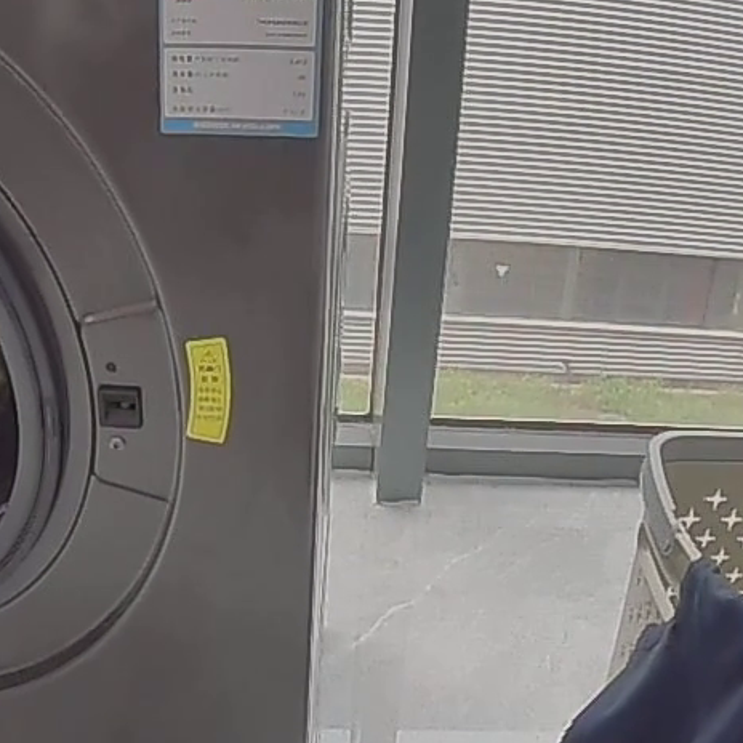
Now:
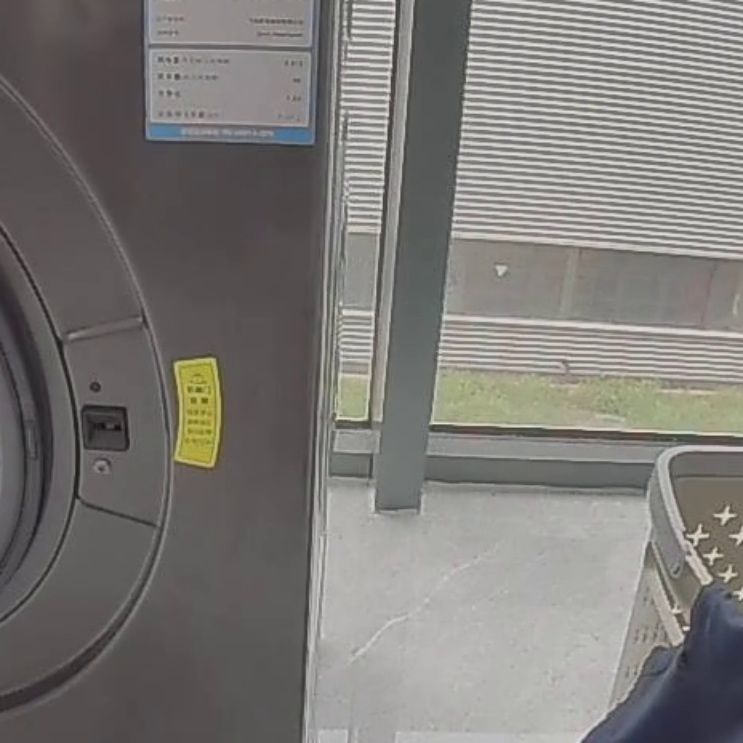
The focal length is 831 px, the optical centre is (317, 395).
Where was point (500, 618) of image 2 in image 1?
[499, 606]
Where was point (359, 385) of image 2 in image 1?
[360, 382]
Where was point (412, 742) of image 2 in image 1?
[413, 724]
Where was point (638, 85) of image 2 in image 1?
[632, 84]
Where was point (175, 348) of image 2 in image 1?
[187, 329]
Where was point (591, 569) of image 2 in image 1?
[589, 558]
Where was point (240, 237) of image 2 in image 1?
[247, 225]
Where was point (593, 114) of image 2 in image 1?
[588, 112]
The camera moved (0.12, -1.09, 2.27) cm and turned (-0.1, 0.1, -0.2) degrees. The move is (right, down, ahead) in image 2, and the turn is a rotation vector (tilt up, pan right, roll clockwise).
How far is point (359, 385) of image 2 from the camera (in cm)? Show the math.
In image 1: (360, 382)
Lens distortion: small
With the camera's turn undone = (360, 382) rotated by (0.1, -0.1, 0.2) degrees = (359, 381)
Shift in y = 381 - 385 = -4 px, too small to triangulate
Depth ≈ 119.4 cm
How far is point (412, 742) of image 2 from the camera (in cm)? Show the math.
In image 1: (413, 724)
Lens distortion: too large to triangulate
Depth ≈ 79.0 cm
